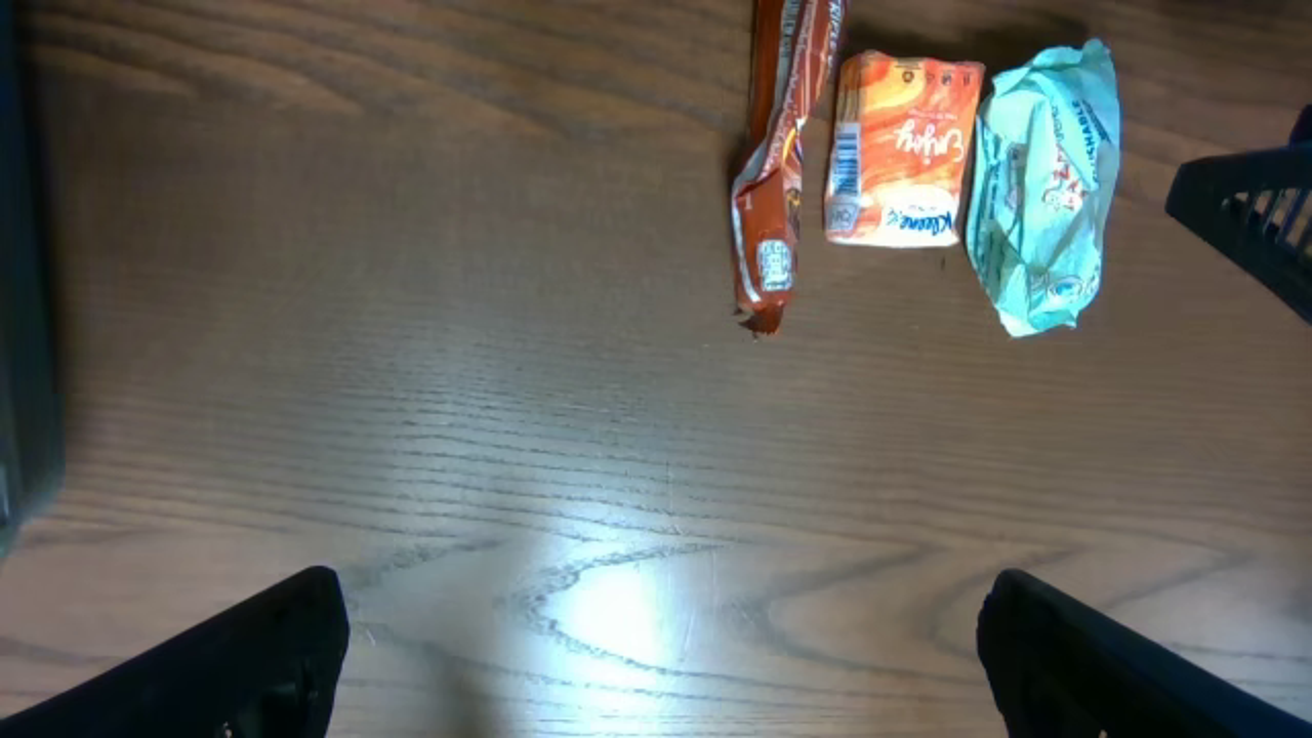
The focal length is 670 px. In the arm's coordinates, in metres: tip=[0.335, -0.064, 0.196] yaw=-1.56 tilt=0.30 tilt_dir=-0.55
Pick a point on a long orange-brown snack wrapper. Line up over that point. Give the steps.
Long orange-brown snack wrapper: pixel (808, 48)
Going straight down, the gripper lands at: (584, 353)
Error right in the image ≈ 0.081 m
Error up in the image ≈ 0.119 m
Image right, in the arm's axes = (cos(yaw), sin(yaw)) = (cos(-1.56), sin(-1.56)) = (0.011, -1.000)
Image up, in the arm's axes = (-sin(yaw), cos(yaw)) = (1.000, 0.011)
Move = error right * image right + error up * image up = 0.081 * (0.011, -1.000) + 0.119 * (1.000, 0.011) = (0.120, -0.080) m
Goal = tip + move = (0.335, -0.064) + (0.120, -0.080) = (0.455, -0.144) m
Distance to move = sqrt(0.120^2 + (-0.080)^2) = 0.144 m
Lined up to begin with (within 0.02 m)? 0.144 >= 0.02, so no
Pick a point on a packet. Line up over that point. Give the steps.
Packet: pixel (909, 99)
Going straight down, the gripper lands at: (584, 353)
Error right in the image ≈ 0.124 m
Error up in the image ≈ 0.104 m
Image right, in the arm's axes = (cos(yaw), sin(yaw)) = (cos(-1.56), sin(-1.56)) = (0.011, -1.000)
Image up, in the arm's axes = (-sin(yaw), cos(yaw)) = (1.000, 0.011)
Move = error right * image right + error up * image up = 0.124 * (0.011, -1.000) + 0.104 * (1.000, 0.011) = (0.105, -0.123) m
Goal = tip + move = (0.335, -0.064) + (0.105, -0.123) = (0.440, -0.187) m
Distance to move = sqrt(0.105^2 + (-0.123)^2) = 0.162 m
Lined up to begin with (within 0.02 m)? 0.162 >= 0.02, so no
